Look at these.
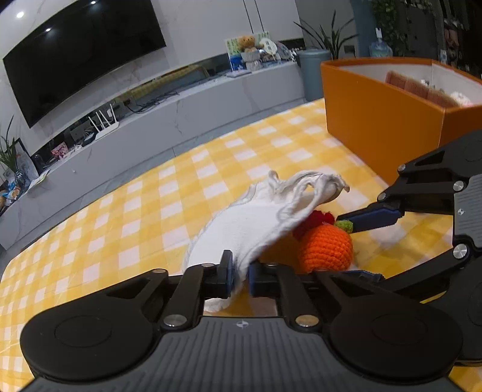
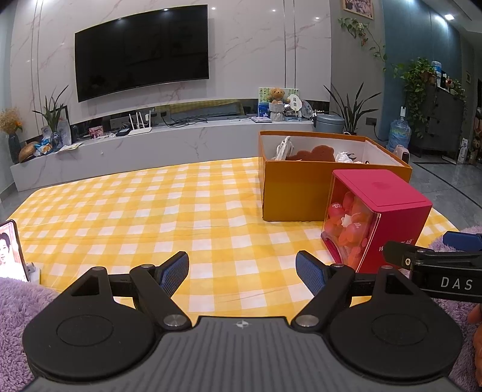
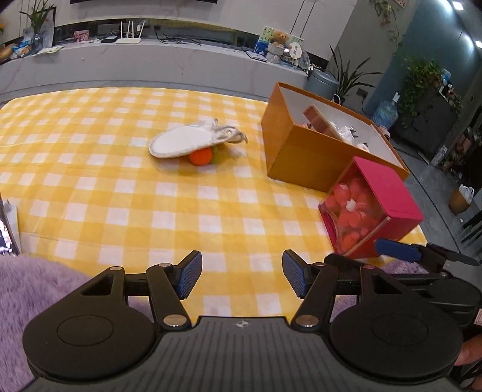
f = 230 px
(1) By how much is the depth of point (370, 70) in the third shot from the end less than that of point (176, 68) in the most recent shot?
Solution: 1116 mm
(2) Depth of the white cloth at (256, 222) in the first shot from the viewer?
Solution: about 155 mm
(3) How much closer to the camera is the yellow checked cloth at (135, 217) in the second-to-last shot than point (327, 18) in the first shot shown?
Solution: 1035 mm
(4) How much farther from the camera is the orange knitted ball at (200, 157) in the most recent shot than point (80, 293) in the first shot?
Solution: 134 mm
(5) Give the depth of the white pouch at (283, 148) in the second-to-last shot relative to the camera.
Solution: about 396 mm
